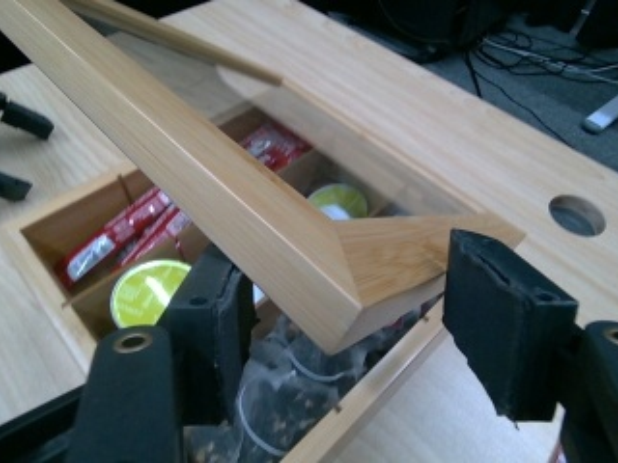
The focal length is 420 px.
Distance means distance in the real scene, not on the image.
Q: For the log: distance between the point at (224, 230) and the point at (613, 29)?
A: A straight line from the point at (224, 230) to the point at (613, 29) would be 2.251 m long.
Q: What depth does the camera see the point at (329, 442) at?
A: Along the camera's viewing axis, the point at (329, 442) is 0.191 m out.
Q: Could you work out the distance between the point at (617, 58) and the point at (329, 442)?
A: The point at (617, 58) and the point at (329, 442) sit about 2.193 m from each other.
